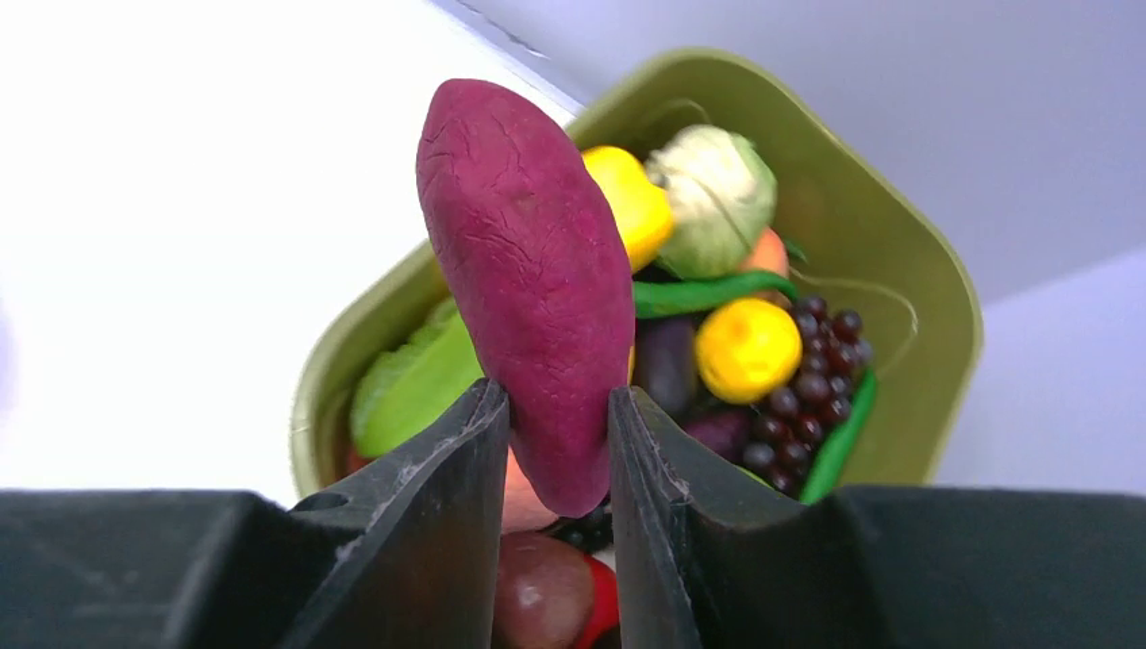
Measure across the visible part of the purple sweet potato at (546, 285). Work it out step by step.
Actual size ≈ 4.1 cm
Endpoints: (463, 318), (625, 255)
Size in the image = √((625 − 463)² + (318 − 255)²) = 174 px
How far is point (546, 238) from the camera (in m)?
0.123
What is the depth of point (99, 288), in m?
0.368
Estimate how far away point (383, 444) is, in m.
0.271
